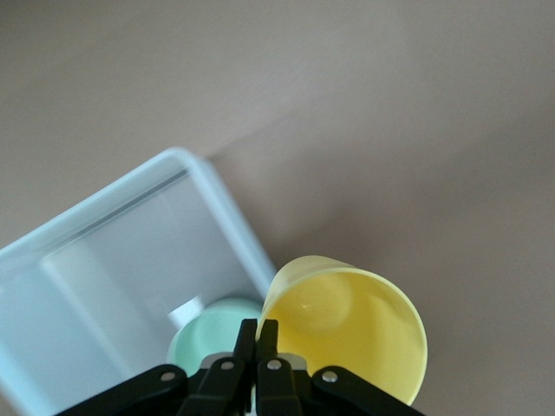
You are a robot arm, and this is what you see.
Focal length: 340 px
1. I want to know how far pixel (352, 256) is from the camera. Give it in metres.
0.367 metres.
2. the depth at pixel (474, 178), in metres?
0.349 metres.
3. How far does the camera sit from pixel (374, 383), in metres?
0.184 metres.
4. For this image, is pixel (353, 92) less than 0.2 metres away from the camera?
No.
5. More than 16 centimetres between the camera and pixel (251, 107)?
Yes.
